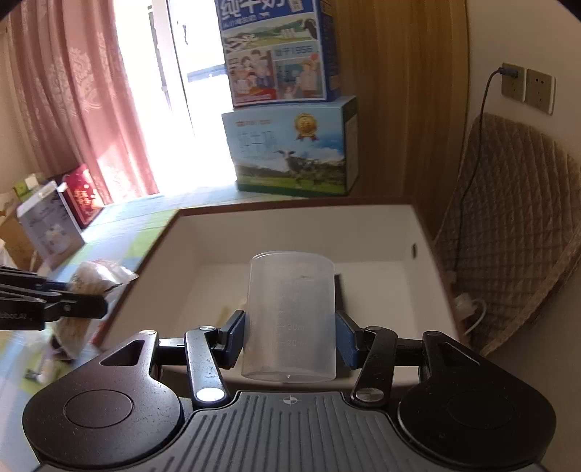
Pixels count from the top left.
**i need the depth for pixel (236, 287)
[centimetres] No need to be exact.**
Somewhere near 42 centimetres.

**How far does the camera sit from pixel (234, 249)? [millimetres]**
Approximately 434 millimetres.

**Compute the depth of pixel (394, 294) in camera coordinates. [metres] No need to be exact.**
Around 0.37 metres.

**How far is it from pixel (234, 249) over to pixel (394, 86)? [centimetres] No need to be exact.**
Looks like 56 centimetres.

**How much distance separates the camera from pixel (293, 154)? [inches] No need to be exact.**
It's 21 inches away.

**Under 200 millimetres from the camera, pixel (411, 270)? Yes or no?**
No.

